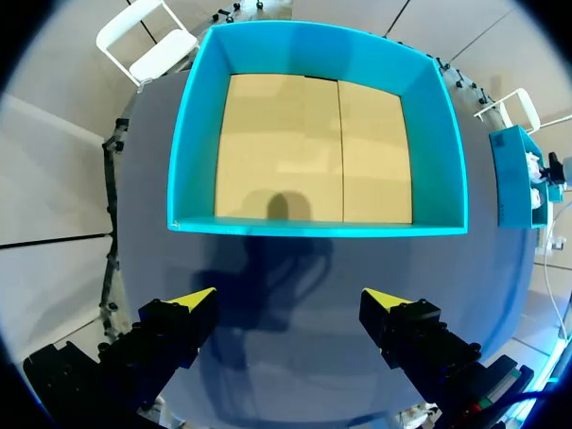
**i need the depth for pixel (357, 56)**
0.245 m

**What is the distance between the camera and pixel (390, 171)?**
0.327 m

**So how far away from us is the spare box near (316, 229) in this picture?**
0.184 m

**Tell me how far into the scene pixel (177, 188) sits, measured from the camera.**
0.185 m

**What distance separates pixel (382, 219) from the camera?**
0.326 m

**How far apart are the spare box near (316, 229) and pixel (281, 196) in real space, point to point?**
0.148 m

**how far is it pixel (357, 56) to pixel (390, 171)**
0.220 m

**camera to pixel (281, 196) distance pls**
0.320 m

